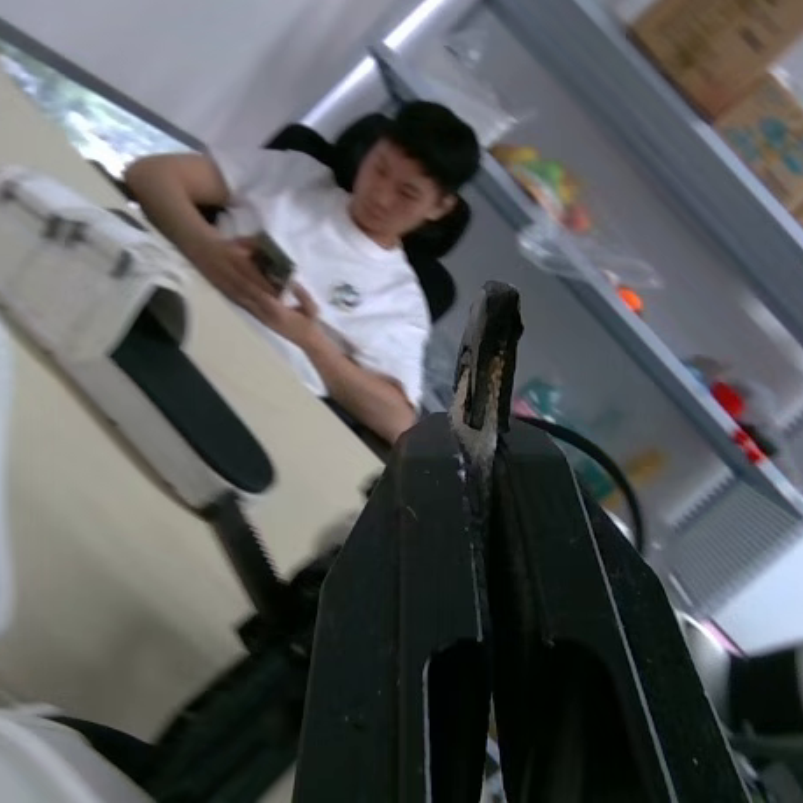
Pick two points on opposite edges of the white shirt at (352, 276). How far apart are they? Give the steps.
Actual span ≈ 49.5 cm
Edge pixels: (224, 151), (424, 346)
Span in the image = √((424 - 224)² + (346 - 151)²) = 279 px
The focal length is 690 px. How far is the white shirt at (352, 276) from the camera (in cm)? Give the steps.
Distance = focal length · actual span / span in the image = 690 · 49.5 / 279 = 122.4 cm
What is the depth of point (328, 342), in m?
1.118
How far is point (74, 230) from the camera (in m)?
0.347
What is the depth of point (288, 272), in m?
0.971
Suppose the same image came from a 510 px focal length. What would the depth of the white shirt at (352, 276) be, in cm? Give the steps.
Distance = focal length · actual span / span in the image = 510 · 49.5 / 279 = 90.5 cm
